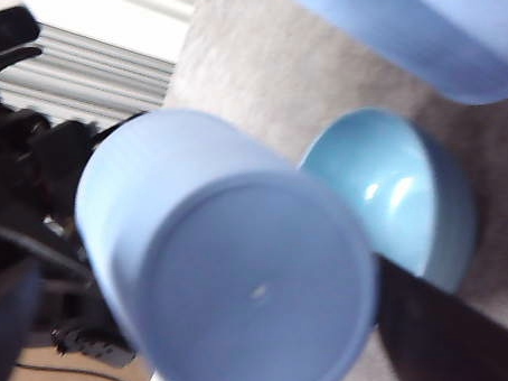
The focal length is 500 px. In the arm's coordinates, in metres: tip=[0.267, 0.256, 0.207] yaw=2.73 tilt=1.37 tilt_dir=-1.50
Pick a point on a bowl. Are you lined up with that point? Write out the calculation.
Bowl: pixel (408, 192)
Where the gripper would land if lowered vertically: (206, 272)
Offset right in the image ≈ -0.071 m (measured in the arm's xy plane; from this camera angle, the point appears right of the landing spot)
Offset up in the image ≈ 0.114 m
Image right, in the arm's axes = (cos(yaw), sin(yaw)) = (cos(2.73), sin(2.73)) = (-0.916, 0.400)
Image up, in the arm's axes = (-sin(yaw), cos(yaw)) = (-0.400, -0.916)
Move = offset right × image right + offset up × image up = -0.071 × (-0.916, 0.400) + 0.114 × (-0.400, -0.916) = (0.019, -0.133) m
Goal = tip + move = (0.267, 0.256) + (0.019, -0.133) = (0.286, 0.123) m
Distance to move = √(0.019² + (-0.133)²) = 0.134 m
Lined up (within 0.02 m)? 0.134 ≥ 0.02, so no
